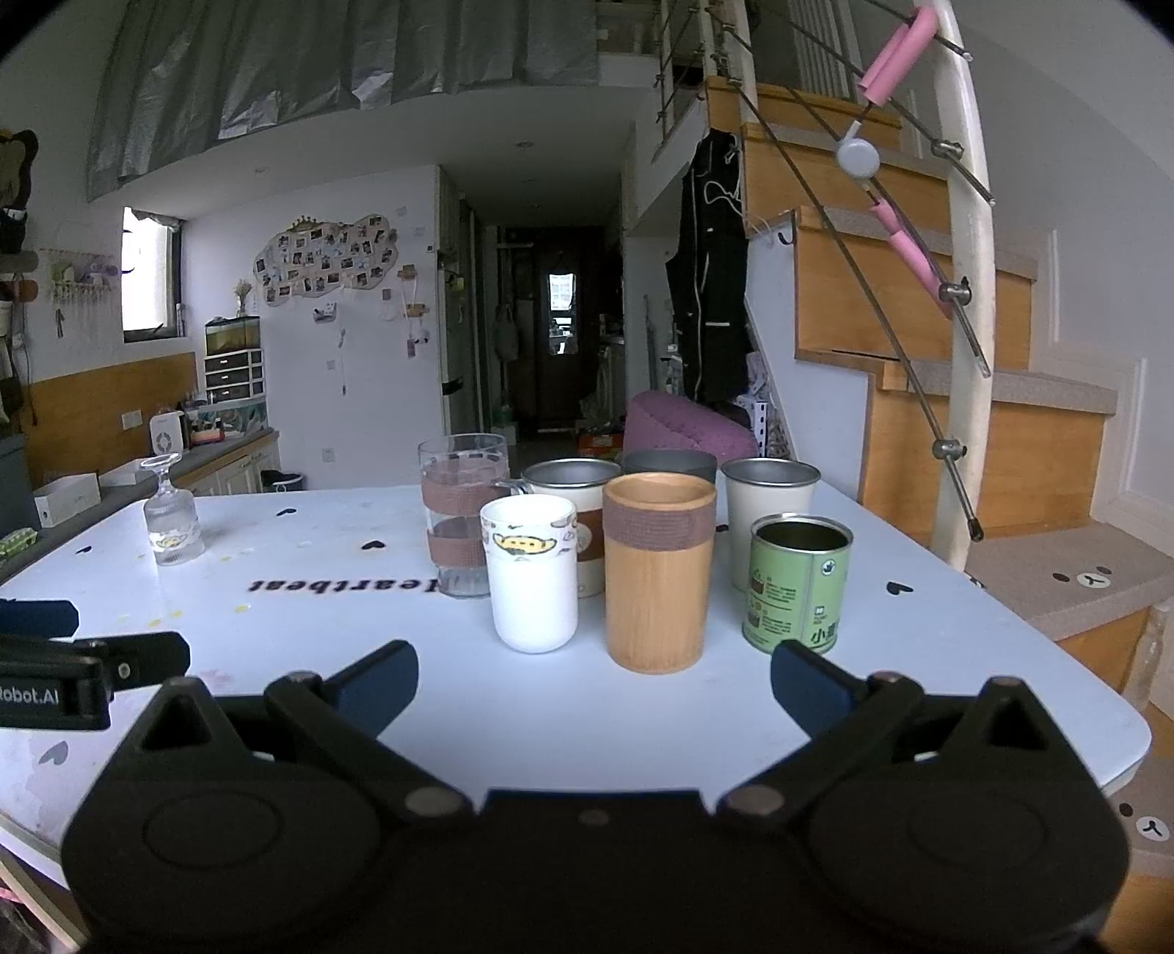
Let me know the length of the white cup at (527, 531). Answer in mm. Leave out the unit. 105
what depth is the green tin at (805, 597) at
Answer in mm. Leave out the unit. 325
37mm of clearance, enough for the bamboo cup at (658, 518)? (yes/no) No
